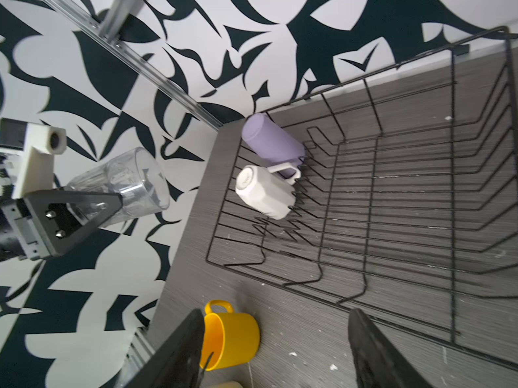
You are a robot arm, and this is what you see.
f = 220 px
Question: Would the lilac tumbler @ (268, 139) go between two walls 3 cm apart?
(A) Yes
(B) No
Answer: B

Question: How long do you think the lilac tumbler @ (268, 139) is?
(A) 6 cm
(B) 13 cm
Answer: B

